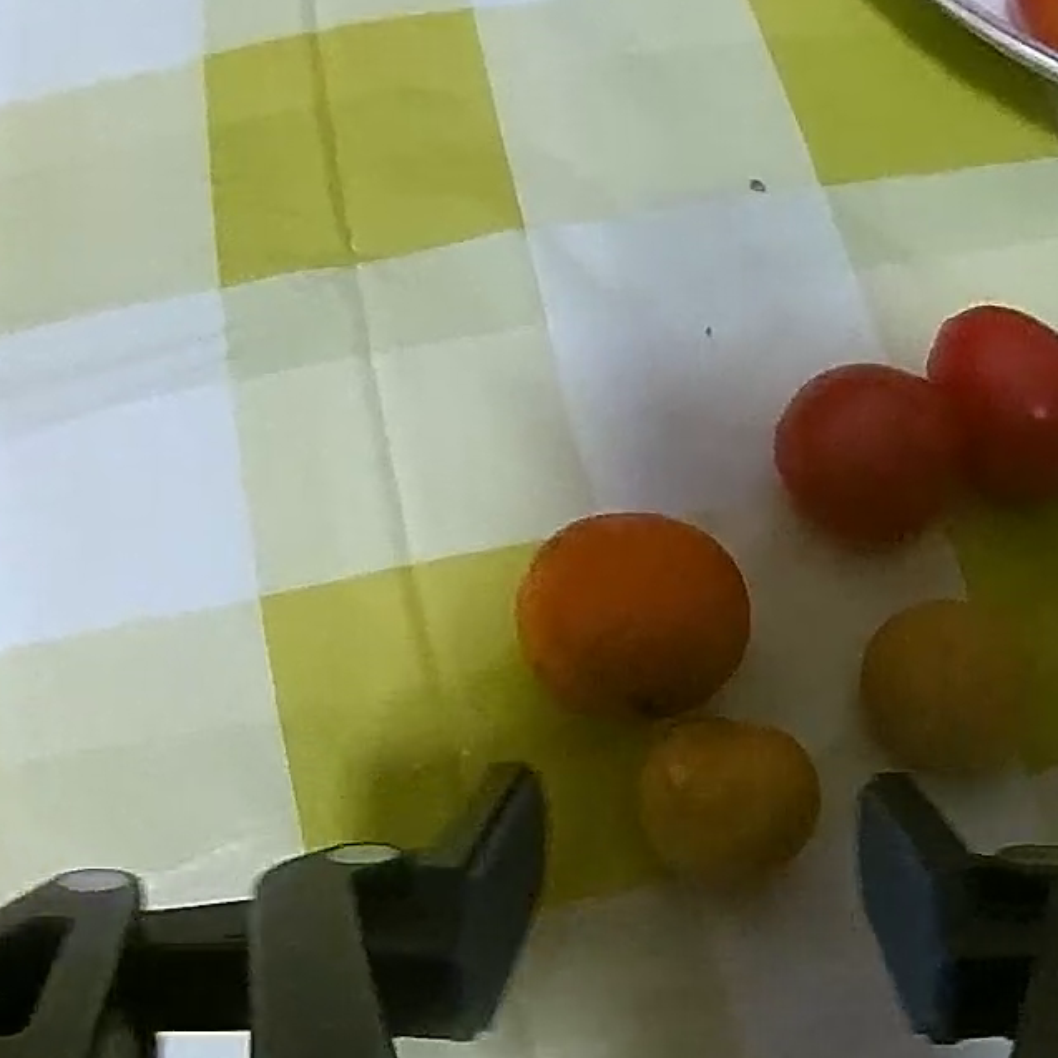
If the robot picked up the red tomato at x=1033, y=407, it would carry it to the orange fruit at x=628, y=610 by moving it to the left in the frame.
Vertical direction of the orange fruit at x=628, y=610 from the red tomato at x=1033, y=407 in the frame: down
